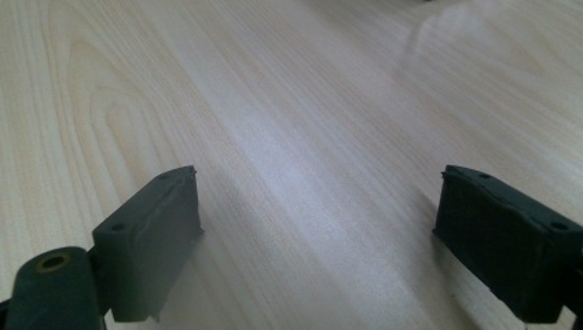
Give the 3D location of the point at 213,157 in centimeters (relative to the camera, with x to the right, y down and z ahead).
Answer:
(-3.8, -0.4, 14.7)

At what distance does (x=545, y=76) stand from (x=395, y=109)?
9.7 cm

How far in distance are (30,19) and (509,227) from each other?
287 mm

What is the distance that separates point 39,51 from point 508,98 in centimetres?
28.3

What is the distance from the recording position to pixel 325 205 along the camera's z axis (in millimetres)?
135

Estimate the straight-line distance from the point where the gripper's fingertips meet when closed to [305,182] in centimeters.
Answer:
2.9

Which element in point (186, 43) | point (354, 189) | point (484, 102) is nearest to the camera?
point (354, 189)

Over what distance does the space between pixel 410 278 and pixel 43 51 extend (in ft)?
0.798

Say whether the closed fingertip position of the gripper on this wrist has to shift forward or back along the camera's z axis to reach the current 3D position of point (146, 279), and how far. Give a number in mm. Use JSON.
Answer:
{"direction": "back", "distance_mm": 44}

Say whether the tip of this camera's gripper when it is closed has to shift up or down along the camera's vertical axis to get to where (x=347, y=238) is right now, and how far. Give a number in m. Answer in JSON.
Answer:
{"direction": "down", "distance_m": 0.025}

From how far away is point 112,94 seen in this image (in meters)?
0.168

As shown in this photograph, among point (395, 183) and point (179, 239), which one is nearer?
point (179, 239)

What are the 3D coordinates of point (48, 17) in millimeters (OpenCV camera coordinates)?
(-165, -101, 203)

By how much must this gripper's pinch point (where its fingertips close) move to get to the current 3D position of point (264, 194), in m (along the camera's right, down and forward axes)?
(-0.021, 0.007, 0.025)

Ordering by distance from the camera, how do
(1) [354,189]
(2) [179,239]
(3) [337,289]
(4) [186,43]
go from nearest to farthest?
(2) [179,239] < (3) [337,289] < (1) [354,189] < (4) [186,43]

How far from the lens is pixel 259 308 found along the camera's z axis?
114 mm

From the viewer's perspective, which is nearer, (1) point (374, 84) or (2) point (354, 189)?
(2) point (354, 189)

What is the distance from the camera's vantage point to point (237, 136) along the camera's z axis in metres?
0.154

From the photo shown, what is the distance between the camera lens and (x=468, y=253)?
0.287 feet

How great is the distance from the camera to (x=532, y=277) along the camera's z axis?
0.066 m

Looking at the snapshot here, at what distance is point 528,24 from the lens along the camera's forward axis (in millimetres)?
201

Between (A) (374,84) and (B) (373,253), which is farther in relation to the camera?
(A) (374,84)

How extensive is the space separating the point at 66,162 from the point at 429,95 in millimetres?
194

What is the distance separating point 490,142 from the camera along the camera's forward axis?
15.3 cm

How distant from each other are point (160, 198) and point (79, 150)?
10.5cm

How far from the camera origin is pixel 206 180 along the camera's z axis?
141mm

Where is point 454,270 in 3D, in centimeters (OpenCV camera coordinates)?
(6.6, 4.3, 12.0)
